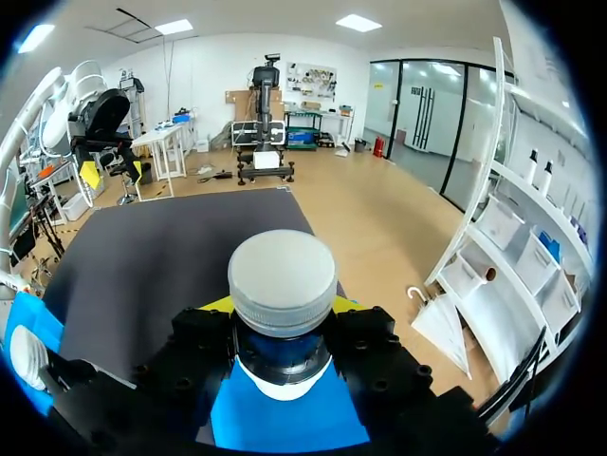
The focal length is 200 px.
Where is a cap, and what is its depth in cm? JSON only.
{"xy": [291, 284], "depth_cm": 6.7}
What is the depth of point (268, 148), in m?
2.358
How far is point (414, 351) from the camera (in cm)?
82.0
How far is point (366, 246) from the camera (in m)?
1.585
